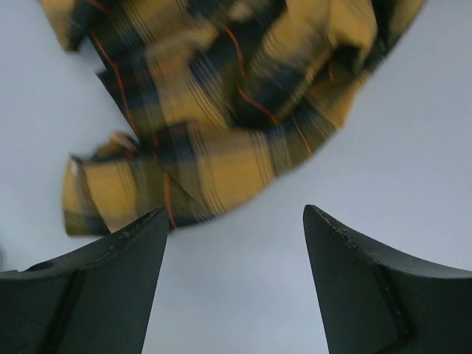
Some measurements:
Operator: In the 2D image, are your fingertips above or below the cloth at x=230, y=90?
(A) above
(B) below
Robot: B
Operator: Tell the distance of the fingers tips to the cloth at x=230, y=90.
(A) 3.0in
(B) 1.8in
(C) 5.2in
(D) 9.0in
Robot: C
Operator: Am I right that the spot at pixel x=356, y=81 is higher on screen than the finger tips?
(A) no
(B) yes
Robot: B
